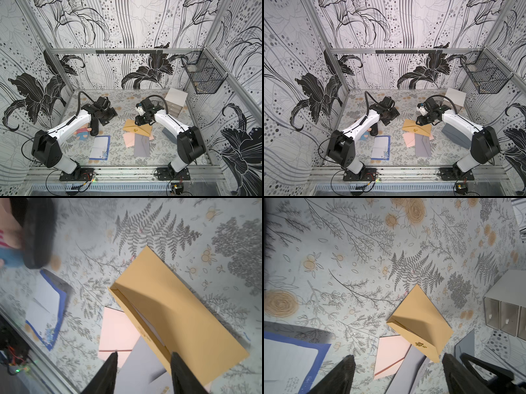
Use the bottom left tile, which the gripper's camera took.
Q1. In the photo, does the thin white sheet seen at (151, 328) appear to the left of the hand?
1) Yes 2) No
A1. 2

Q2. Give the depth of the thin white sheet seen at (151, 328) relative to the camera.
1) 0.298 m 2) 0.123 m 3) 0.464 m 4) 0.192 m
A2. 4

